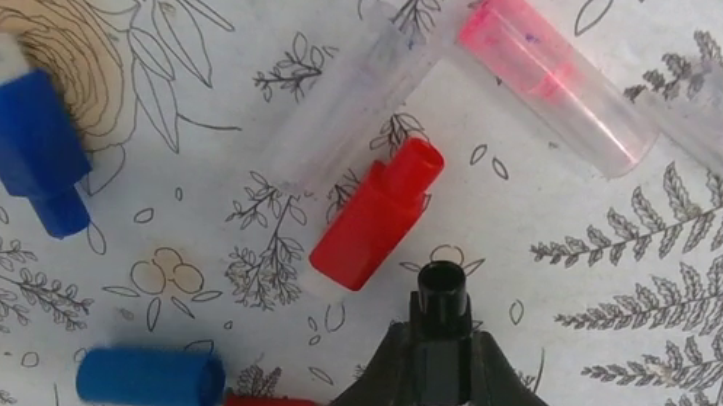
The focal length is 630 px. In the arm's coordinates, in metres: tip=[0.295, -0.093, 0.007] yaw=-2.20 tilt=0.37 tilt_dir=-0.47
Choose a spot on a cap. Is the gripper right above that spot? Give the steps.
Cap: pixel (515, 42)
Where the gripper would land: (447, 338)
Gap right in the picture ~ 0.012 m
Gap up in the picture ~ 0.070 m
Picture right, in the arm's axes = (cos(yaw), sin(yaw)) = (cos(-2.20), sin(-2.20)) = (-0.589, -0.808)
Picture up, in the arm's axes = (-sin(yaw), cos(yaw)) = (0.808, -0.589)
Move = gap right * picture right + gap up * picture up = 0.012 * (-0.589, -0.808) + 0.070 * (0.808, -0.589) = (0.049, -0.051) m
New position = tip + move = (0.295, -0.093) + (0.049, -0.051) = (0.344, -0.144) m
Distance to move = sqrt(0.049**2 + (-0.051)**2) = 0.071 m
Lined up (within 0.02 m)? 0.071 >= 0.02, so no
